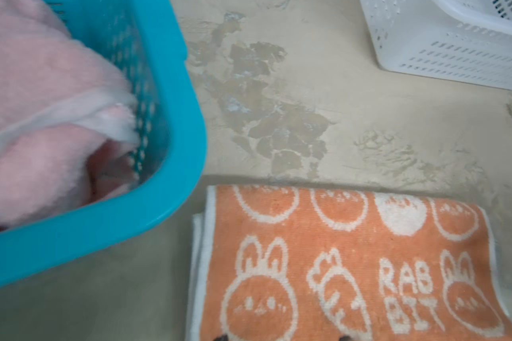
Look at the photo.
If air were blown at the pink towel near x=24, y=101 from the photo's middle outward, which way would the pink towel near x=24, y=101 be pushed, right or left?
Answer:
left
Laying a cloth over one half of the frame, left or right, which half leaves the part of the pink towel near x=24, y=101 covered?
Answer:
left
